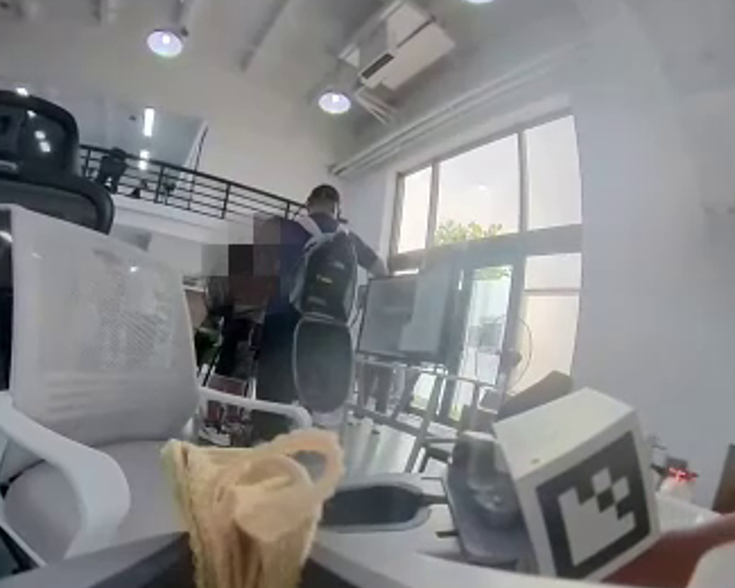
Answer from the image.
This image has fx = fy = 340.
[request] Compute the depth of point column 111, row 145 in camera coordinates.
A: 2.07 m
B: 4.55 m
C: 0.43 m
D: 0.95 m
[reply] B
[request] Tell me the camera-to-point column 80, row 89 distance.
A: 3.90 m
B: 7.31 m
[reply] A
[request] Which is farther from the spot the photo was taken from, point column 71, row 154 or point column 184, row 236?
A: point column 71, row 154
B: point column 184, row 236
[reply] B
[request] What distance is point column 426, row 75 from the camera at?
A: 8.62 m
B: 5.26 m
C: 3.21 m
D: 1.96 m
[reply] B
